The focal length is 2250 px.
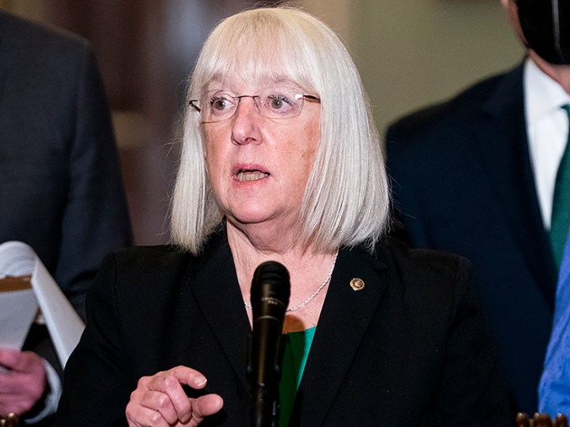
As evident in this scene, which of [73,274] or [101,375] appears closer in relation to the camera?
[101,375]

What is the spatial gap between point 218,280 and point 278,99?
0.40 metres

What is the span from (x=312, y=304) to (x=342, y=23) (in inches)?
140

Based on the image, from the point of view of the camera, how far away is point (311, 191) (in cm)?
449

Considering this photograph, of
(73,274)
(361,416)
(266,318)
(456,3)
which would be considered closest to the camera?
(266,318)

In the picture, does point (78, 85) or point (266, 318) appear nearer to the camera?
point (266, 318)

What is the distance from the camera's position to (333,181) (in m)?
4.53

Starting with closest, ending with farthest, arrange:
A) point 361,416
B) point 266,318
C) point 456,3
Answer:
point 266,318 → point 361,416 → point 456,3

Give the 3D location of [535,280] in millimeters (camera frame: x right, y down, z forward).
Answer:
(681, 182, 6121)

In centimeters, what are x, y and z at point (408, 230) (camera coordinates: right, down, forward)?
(35, 5, 639)

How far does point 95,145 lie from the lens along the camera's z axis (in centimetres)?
594

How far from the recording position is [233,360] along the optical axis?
426 cm

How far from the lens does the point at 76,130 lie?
5922 millimetres

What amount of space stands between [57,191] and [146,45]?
2394 mm

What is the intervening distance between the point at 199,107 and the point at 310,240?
0.35 metres

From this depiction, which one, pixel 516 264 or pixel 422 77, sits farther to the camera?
pixel 422 77

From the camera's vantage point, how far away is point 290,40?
439 cm

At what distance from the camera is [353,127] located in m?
4.56

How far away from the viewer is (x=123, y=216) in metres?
6.05

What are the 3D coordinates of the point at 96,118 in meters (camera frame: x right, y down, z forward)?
(-0.50, -0.25, 6.00)

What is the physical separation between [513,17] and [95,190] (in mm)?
1228

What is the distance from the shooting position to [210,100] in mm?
4496

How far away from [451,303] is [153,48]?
12.6 ft
